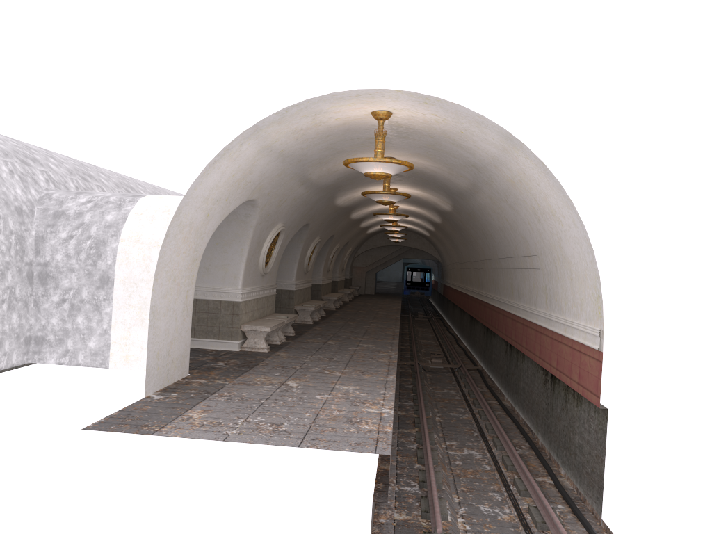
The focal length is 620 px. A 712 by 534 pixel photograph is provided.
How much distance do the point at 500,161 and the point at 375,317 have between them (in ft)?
44.0

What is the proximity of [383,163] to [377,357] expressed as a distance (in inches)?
202

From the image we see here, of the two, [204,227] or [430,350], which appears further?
[430,350]

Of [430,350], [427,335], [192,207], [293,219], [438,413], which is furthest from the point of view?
[427,335]

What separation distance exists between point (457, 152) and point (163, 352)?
553 centimetres

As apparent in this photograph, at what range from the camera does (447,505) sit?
749 cm

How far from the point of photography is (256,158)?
8.97m

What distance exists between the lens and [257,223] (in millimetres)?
11814

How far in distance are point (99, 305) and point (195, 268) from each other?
170 centimetres

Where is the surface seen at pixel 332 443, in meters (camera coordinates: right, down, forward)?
(-0.24, 1.80, 6.28)

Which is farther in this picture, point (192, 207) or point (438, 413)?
point (438, 413)

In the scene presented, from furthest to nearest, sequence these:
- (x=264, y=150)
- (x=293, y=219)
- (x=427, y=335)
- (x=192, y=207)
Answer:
(x=427, y=335)
(x=293, y=219)
(x=264, y=150)
(x=192, y=207)

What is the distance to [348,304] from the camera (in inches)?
1106

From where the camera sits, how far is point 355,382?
31.5 ft

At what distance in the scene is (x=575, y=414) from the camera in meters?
8.70

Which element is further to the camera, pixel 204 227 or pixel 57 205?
pixel 57 205

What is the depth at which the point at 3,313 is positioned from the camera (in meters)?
8.93

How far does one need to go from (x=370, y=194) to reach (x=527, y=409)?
16.9ft

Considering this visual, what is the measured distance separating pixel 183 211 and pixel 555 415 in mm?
6467

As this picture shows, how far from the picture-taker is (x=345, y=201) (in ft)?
58.4

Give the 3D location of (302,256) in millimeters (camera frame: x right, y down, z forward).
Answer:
(-1613, -302, 18458)

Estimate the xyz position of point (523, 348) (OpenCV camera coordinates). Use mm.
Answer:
(3282, 1597, 12053)

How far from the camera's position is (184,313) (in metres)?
9.07
